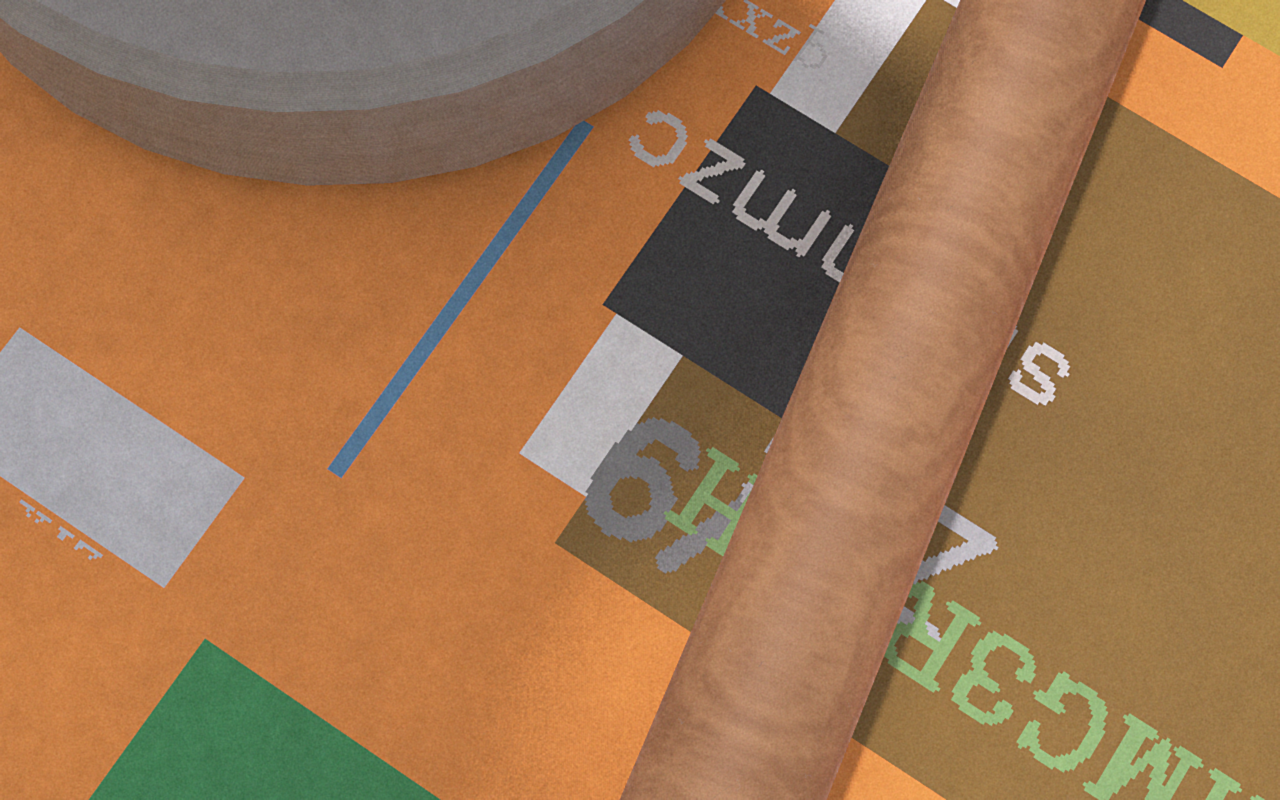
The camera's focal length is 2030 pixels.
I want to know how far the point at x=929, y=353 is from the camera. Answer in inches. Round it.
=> That's 11 inches.
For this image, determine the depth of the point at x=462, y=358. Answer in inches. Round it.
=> It's about 12 inches away.
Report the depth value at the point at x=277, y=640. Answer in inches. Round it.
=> It's roughly 11 inches from the lens.
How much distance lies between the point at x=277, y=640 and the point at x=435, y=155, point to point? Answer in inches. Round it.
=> Around 3 inches, point to point.
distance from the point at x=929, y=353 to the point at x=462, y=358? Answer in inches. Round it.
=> About 3 inches apart.
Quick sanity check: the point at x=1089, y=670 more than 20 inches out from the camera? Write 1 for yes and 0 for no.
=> 0
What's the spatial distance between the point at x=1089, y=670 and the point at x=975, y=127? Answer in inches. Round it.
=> roughly 3 inches
